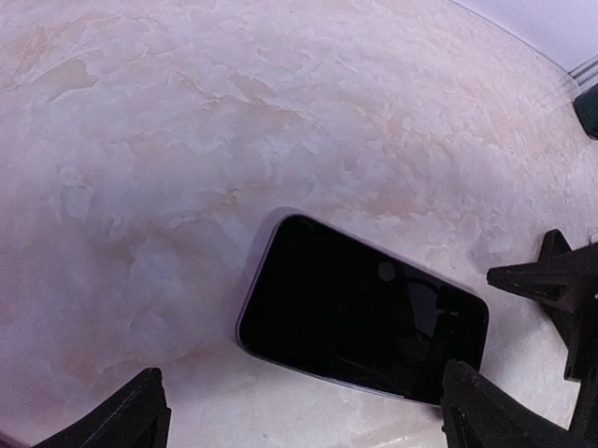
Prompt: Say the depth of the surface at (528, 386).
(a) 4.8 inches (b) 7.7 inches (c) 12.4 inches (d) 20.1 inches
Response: b

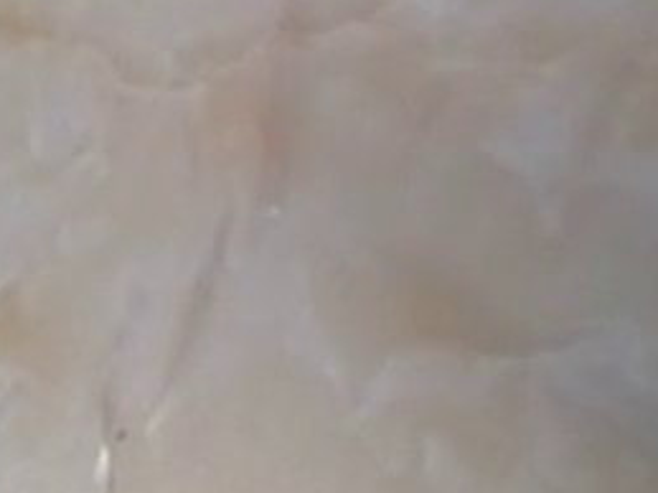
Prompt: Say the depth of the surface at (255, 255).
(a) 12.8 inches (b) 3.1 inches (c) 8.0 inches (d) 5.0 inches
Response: c

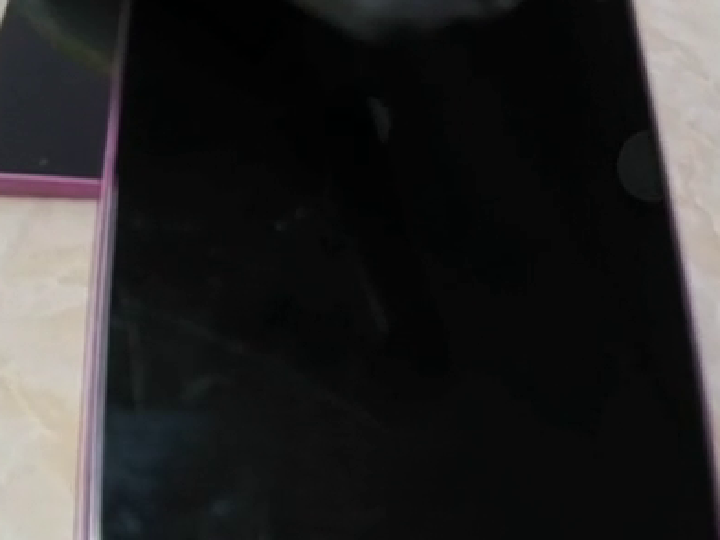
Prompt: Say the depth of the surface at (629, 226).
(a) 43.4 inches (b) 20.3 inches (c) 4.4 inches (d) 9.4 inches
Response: c

